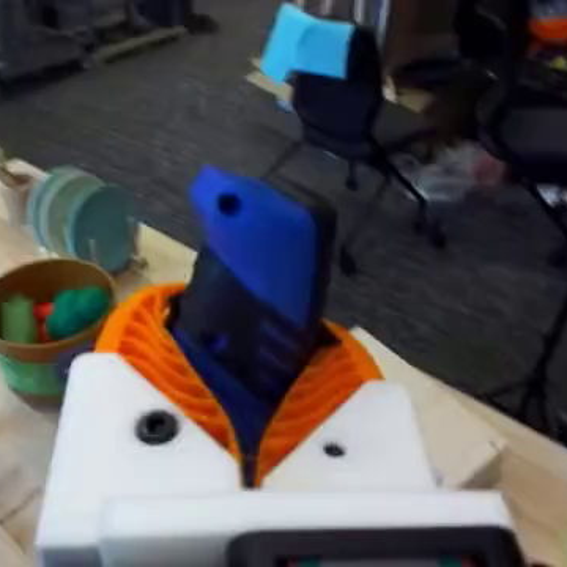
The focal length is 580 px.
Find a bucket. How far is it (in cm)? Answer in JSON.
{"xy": [33, 363], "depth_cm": 53.6}
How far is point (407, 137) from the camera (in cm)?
222.9
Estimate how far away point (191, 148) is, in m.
3.237
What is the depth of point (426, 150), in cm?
290.6
